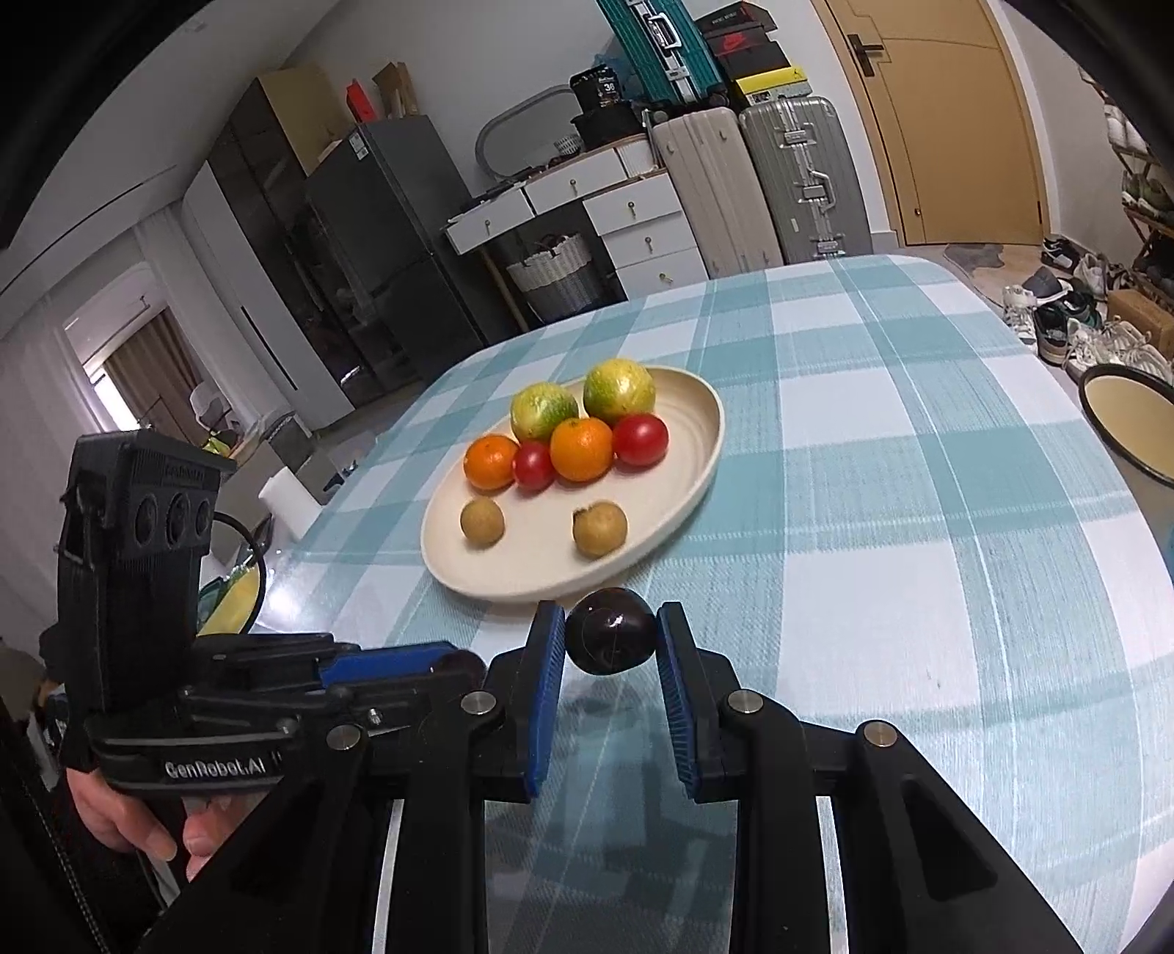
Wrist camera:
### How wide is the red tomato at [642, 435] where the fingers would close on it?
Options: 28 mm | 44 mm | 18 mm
28 mm

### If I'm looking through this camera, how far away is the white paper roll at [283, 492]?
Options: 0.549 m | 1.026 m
0.549 m

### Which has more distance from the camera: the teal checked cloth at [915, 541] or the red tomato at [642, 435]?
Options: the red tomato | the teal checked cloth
the red tomato

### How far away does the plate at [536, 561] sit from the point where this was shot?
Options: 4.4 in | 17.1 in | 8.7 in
8.7 in

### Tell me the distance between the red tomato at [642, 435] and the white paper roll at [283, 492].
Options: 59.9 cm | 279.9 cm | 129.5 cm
59.9 cm

